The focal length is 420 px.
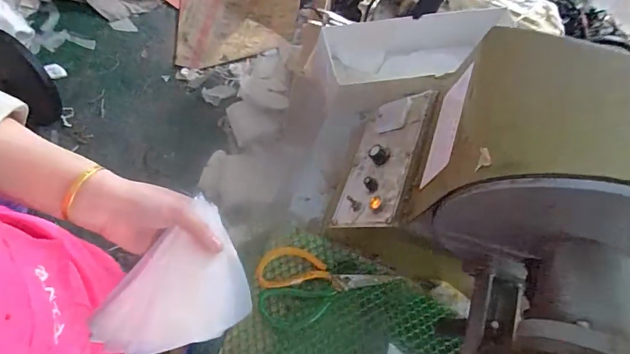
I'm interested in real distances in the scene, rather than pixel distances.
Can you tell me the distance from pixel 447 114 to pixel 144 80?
1423mm

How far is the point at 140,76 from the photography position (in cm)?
162.6

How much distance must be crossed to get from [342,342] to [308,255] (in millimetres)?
121

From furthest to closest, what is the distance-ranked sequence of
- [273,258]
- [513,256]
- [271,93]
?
[271,93]
[273,258]
[513,256]

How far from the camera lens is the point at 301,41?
5.991 ft

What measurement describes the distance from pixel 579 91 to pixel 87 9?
187.9cm

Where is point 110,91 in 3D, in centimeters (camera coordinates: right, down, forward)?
(-80.3, -33.6, 157.4)

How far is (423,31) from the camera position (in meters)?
0.73

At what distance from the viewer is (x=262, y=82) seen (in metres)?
1.61

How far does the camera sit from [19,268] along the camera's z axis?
0.932ft

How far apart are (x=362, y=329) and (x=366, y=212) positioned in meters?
0.16

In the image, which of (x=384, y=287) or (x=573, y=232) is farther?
(x=384, y=287)

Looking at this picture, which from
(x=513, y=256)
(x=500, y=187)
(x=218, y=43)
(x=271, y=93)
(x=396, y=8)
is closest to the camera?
(x=500, y=187)

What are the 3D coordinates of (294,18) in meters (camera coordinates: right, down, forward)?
(-0.095, -0.739, 1.907)

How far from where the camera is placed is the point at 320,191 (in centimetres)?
67.0

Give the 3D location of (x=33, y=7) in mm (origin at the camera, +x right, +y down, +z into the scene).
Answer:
(-1148, -687, 1599)

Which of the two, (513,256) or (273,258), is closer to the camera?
(513,256)

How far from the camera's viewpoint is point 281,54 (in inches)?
67.42

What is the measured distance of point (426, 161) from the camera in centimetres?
50.7

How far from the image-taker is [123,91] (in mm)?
1589

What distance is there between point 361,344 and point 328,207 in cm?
19.5

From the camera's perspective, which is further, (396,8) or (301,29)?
(301,29)

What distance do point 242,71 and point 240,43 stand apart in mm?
168
